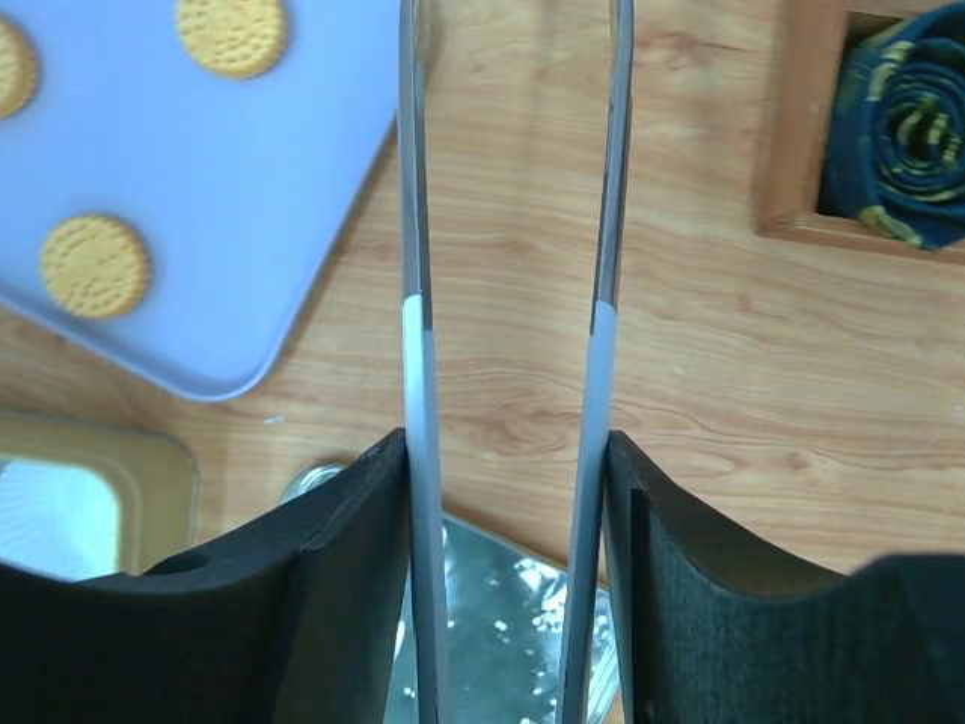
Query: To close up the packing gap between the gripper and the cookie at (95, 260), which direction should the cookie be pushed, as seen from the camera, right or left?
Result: Right.
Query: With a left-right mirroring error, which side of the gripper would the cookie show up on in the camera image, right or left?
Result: Right.
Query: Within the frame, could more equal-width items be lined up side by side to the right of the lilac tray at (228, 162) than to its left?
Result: Yes.
